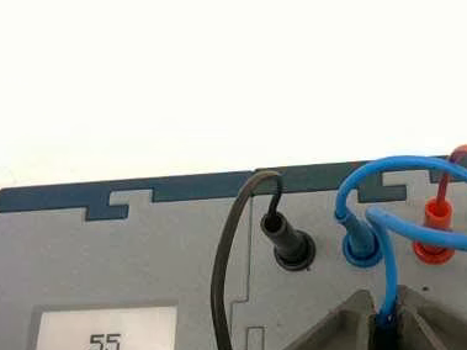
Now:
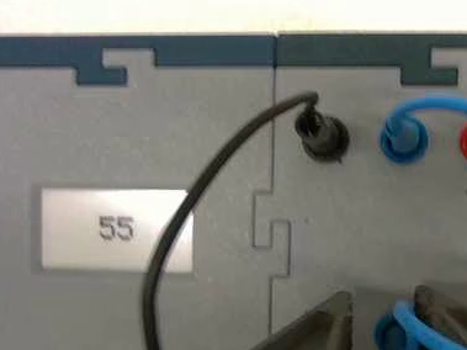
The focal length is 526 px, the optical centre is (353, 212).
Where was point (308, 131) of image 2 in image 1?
[273, 228]
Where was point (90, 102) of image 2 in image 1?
[95, 235]
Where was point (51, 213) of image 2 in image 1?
[46, 334]
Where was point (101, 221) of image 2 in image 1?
[92, 338]
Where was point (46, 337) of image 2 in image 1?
out of view
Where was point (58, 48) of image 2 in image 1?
[74, 193]
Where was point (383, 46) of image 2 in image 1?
[342, 173]
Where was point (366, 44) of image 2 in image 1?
[328, 173]
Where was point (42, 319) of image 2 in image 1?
out of view
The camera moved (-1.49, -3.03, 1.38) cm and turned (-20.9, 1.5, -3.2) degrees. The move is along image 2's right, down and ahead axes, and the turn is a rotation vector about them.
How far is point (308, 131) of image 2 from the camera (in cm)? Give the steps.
Same point in image 1: (273, 228)
Lens distortion: small
Corrected for the turn = (273, 228) rotated by (20.9, -1.5, 3.2) degrees = (258, 24)
Disparity in y = 24 − 131 = -107 px
Pixels from centre = 24 − 212 = -188 px
Depth = (focal length × move down − pixels from centre × move ahead) / disparity = (526 × (-3.03) − (-188) × 1.38) / (-107) = (-1593.78 − (-259.44)) / (-107) = -1334.34 / (-107) = 12.5 cm
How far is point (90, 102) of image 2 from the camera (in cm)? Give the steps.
Same point in image 1: (95, 235)
Lens distortion: small
Corrected for the turn = (95, 235) rotated by (20.9, -1.5, 3.2) degrees = (66, 20)
Disparity in y = 20 − 102 = -82 px
Pixels from centre = 20 − 212 = -192 px
Depth = (focal length × move down − pixels from centre × move ahead) / disparity = (526 × (-3.03) − (-192) × 1.38) / (-82) = (-1593.78 − (-264.96)) / (-82) = -1328.82 / (-82) = 16.2 cm
